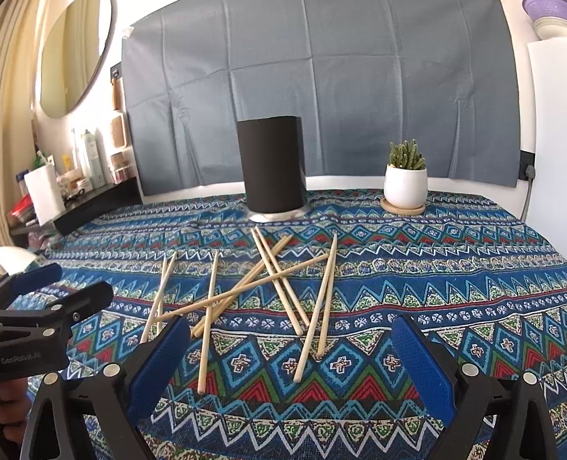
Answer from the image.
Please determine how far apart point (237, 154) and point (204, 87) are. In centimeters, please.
They're about 21.4 cm apart.

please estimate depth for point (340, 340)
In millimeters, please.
173 mm or so.

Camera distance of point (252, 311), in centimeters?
21.1 cm or so.

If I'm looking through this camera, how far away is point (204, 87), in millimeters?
Maybe 569 mm.

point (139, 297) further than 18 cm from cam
Yes.

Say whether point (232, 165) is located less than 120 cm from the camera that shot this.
Yes.

